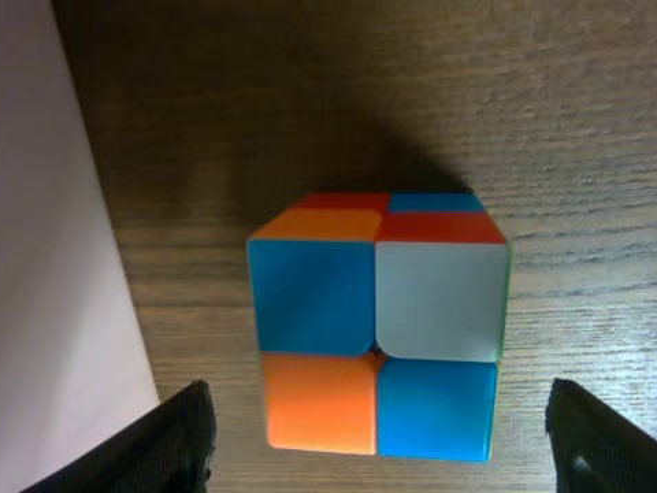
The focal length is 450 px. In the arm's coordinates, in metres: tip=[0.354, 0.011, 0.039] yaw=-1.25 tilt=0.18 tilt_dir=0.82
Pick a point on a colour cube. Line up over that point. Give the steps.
Colour cube: pixel (381, 266)
Where the gripper would land: (368, 408)
Error right in the image ≈ 0.003 m
Error up in the image ≈ 0.034 m
Image right, in the arm's axes = (cos(yaw), sin(yaw)) = (cos(-1.25), sin(-1.25)) = (0.315, -0.949)
Image up, in the arm's axes = (-sin(yaw), cos(yaw)) = (0.949, 0.315)
Move = error right · image right + error up · image up = 0.003 · (0.315, -0.949) + 0.034 · (0.949, 0.315) = (0.033, 0.008) m
Goal = tip + move = (0.354, 0.011) + (0.033, 0.008) = (0.387, 0.019) m
Length of the move = √(0.033² + 0.008²) = 0.034 m
Lined up to begin with (within 0.02 m)? 0.034 ≥ 0.02, so no
